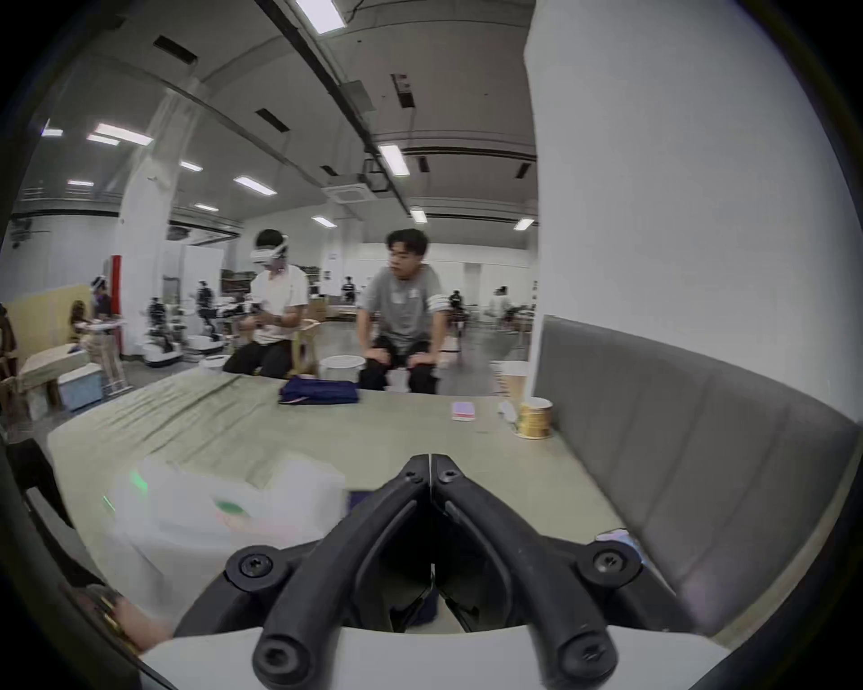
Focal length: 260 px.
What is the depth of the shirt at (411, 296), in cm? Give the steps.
Actual size ≈ 49.7 cm
Edge pixels: (379, 333), (434, 271)
Size in the image = √((434 − 379)² + (333 − 271)²) = 83 px
Depth = focal length × actual size ÷ size in the image = 260 × 49.7 ÷ 83 = 155.7 cm
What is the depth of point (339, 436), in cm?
70.8
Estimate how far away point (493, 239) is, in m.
7.540
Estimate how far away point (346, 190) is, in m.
4.832
